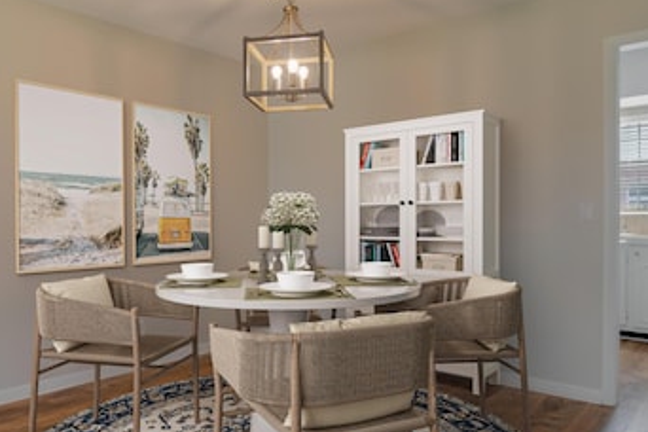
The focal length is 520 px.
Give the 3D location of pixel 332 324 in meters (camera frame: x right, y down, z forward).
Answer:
(0.02, 0.33, 1.60)

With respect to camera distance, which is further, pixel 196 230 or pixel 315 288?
pixel 196 230

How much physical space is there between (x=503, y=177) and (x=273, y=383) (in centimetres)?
266

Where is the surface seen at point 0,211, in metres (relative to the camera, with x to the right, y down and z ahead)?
(-2.02, -0.03, 3.16)

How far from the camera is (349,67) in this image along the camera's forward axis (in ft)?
14.5

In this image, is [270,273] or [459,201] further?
[459,201]

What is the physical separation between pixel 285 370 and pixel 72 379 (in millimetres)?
2555

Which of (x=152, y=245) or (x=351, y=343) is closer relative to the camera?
(x=351, y=343)

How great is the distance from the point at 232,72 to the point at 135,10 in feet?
3.93

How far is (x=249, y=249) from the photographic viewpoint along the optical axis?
15.4 feet

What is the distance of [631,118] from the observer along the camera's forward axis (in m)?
5.79

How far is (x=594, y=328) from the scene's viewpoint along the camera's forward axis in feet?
10.9

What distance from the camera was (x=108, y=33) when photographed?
3719 millimetres

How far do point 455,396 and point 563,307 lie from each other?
0.91 m

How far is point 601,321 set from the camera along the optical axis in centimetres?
330

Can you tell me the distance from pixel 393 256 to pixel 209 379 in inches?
62.5

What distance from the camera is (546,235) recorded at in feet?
11.6

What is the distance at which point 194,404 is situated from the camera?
292 cm

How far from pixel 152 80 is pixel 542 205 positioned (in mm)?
2974

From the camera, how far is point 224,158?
4.53 metres

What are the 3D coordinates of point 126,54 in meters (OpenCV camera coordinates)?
(-1.48, -1.20, 3.83)

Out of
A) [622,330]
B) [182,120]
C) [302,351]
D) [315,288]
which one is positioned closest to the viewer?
[302,351]

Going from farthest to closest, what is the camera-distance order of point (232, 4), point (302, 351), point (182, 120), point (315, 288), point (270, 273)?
point (182, 120) > point (232, 4) > point (270, 273) > point (315, 288) > point (302, 351)
